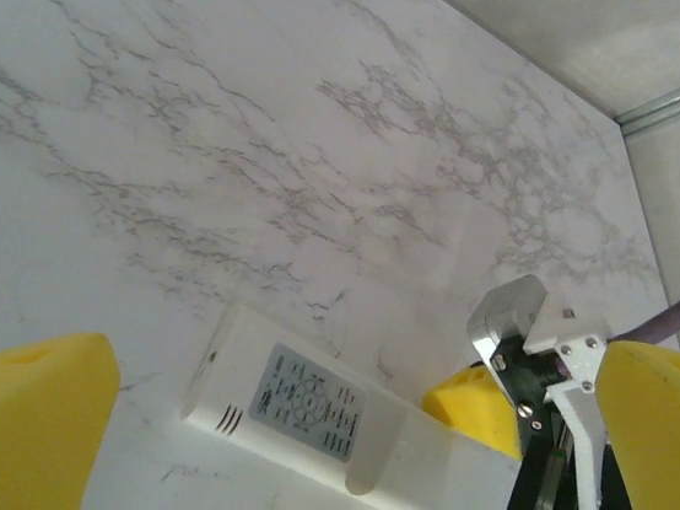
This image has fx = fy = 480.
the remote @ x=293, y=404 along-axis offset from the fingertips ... 8.0 cm
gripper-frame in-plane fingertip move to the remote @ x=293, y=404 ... Left by 3.0 cm, down by 11.3 cm
